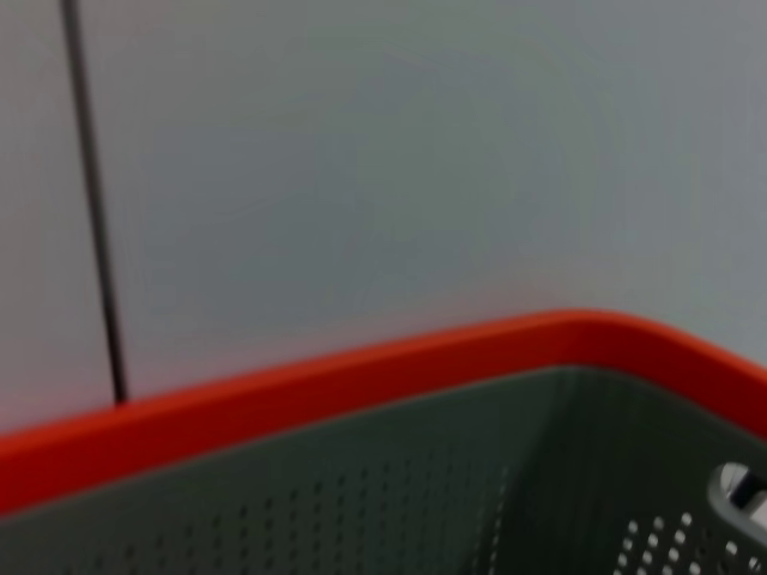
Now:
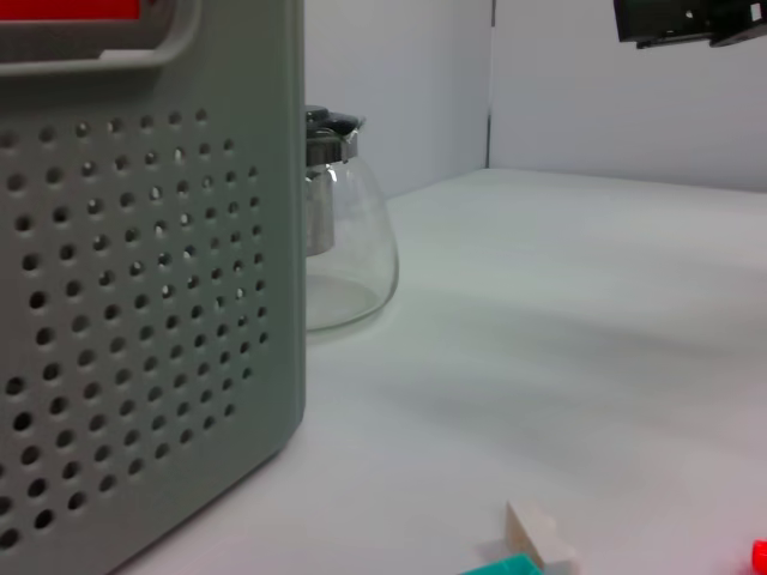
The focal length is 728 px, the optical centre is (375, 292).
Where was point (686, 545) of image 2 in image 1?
out of view
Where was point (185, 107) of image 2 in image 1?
out of view
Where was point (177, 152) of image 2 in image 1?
out of view
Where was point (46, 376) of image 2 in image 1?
out of view
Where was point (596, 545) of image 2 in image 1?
out of view
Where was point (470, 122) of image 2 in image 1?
out of view
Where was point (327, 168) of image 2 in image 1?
out of view
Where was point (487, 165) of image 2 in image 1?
out of view
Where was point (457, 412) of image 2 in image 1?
out of view
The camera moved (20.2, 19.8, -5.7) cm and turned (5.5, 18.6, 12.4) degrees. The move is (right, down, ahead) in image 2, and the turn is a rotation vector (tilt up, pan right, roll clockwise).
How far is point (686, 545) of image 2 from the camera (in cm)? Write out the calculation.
Same point in image 1: out of view, so can't triangulate
Depth: about 25.0 cm
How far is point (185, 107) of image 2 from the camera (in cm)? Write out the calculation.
Same point in image 1: out of view, so can't triangulate
Depth: about 21.8 cm
